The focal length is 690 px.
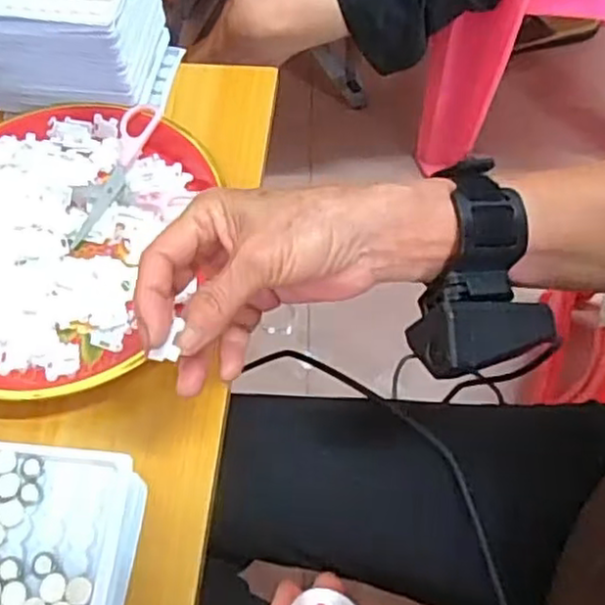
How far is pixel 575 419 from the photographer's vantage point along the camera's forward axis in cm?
48.1

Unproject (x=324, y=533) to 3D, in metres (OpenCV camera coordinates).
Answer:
(0.010, 0.130, 0.428)

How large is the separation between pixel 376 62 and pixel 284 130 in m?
0.284

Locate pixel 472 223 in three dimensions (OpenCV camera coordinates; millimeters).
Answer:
(79, -40, 330)

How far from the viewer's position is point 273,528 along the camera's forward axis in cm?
42.5

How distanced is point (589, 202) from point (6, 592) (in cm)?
32.2

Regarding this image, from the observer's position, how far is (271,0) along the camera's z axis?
0.731 metres

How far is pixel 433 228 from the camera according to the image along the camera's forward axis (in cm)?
32.4

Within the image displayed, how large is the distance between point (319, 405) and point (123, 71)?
0.256 m

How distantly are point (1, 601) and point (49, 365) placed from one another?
0.136 meters

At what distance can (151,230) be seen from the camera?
0.450 metres

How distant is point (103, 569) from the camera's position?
1.052 ft

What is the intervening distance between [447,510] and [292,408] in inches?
4.04

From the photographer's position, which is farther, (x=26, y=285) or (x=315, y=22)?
(x=315, y=22)

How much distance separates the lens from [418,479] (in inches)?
16.49

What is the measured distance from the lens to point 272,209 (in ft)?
1.006

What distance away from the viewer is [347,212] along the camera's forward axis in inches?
12.14

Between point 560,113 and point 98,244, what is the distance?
3.227 ft

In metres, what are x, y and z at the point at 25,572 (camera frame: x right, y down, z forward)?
(-0.124, 0.117, 0.316)
